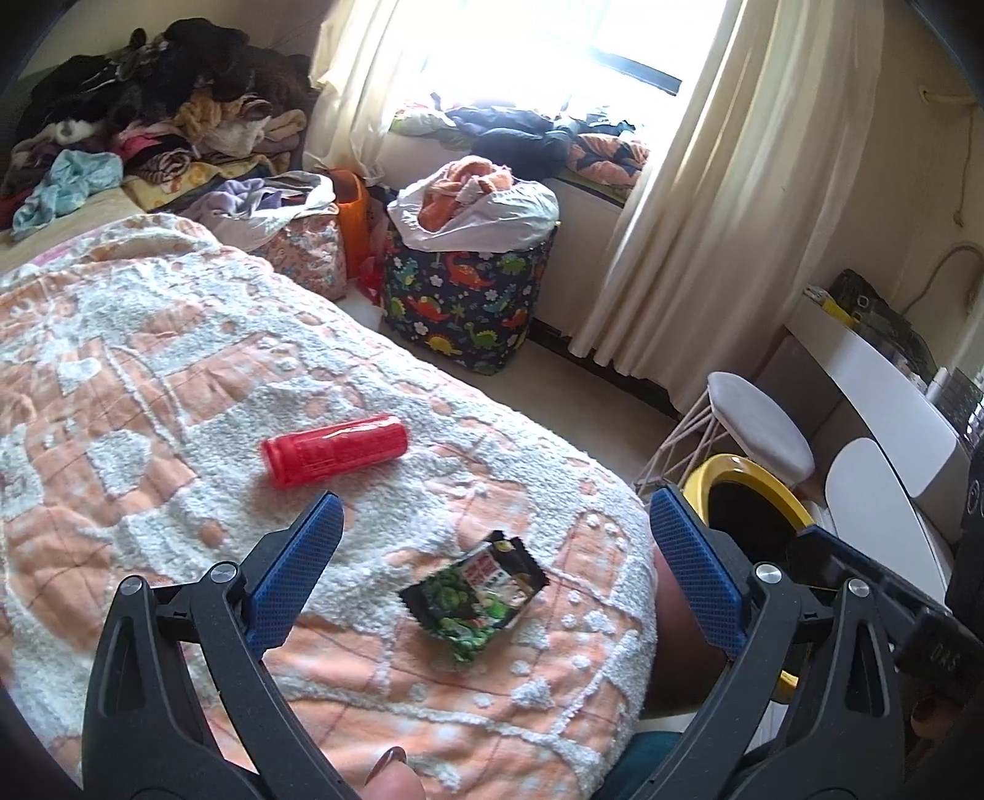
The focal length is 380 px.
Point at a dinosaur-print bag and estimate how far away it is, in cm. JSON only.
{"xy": [466, 306], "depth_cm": 107.3}
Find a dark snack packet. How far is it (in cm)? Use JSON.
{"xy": [466, 601], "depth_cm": 17.4}
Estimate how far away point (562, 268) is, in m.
1.31
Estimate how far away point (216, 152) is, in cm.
94.3
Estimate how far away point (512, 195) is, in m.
0.95
